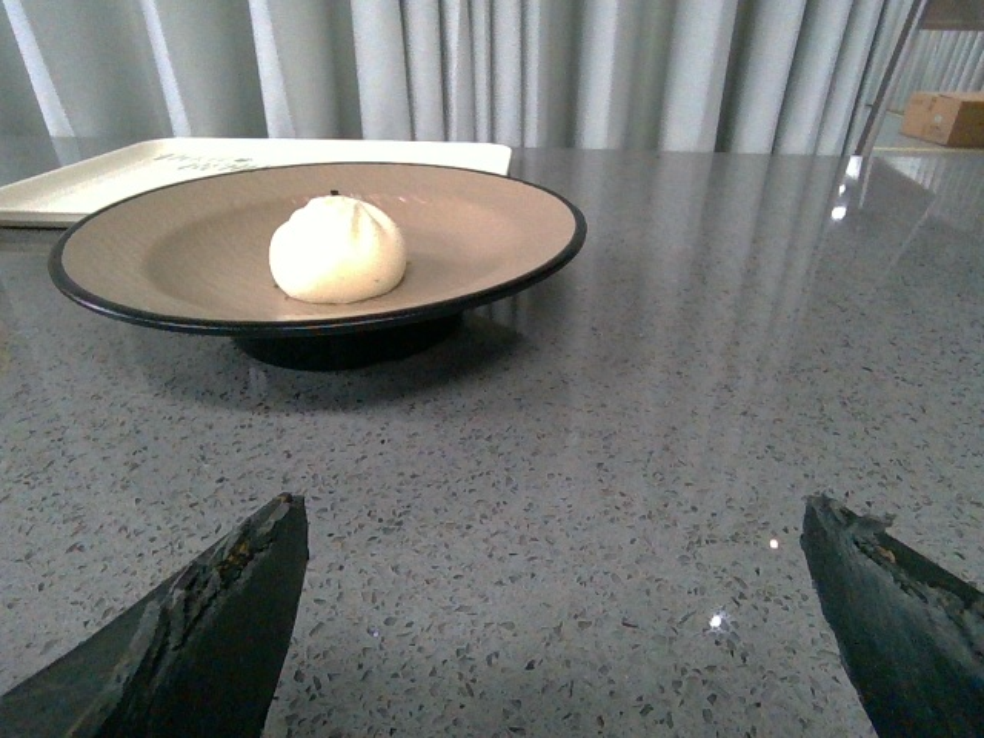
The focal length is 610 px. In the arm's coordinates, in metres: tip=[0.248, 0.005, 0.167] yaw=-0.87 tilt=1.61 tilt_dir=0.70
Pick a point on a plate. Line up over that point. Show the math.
Plate: pixel (172, 257)
Spot straight below the gripper: (538, 731)
Offset right in the image ≈ -0.155 m
Offset up in the image ≈ 0.191 m
Image right, in the arm's axes = (cos(yaw), sin(yaw)) = (cos(-0.87), sin(-0.87)) = (0.645, -0.764)
Image up, in the arm's axes = (-sin(yaw), cos(yaw)) = (0.764, 0.645)
Move = offset right × image right + offset up × image up = -0.155 × (0.645, -0.764) + 0.191 × (0.764, 0.645) = (0.046, 0.242) m
Target = tip + move = (0.248, 0.005) + (0.046, 0.242) = (0.294, 0.247) m
Length of the move = √(0.046² + 0.242²) = 0.246 m
Lined up before moving (within 0.02 m)? 0.246 ≥ 0.02, so no
